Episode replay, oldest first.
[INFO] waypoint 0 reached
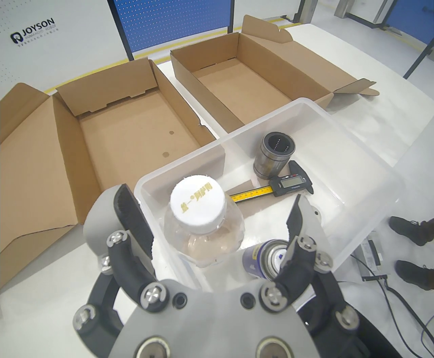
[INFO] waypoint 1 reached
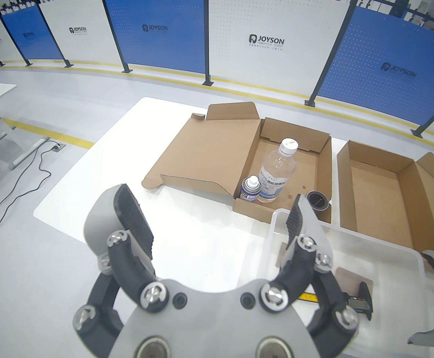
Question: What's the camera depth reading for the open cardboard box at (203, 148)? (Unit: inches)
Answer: 19.5 in

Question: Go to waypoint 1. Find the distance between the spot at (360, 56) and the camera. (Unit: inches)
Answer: 61.5 in

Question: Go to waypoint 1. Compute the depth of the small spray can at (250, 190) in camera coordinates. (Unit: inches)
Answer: 13.5 in

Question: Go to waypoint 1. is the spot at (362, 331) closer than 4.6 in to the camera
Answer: no

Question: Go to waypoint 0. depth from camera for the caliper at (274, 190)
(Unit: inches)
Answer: 10.8 in

